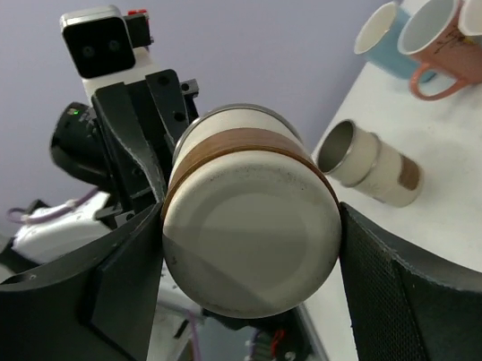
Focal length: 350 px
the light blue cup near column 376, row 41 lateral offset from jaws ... right: 16.9 cm
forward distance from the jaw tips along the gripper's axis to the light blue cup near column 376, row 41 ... 34.9 cm
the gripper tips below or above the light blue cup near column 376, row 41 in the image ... below
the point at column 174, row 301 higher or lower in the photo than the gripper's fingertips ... lower
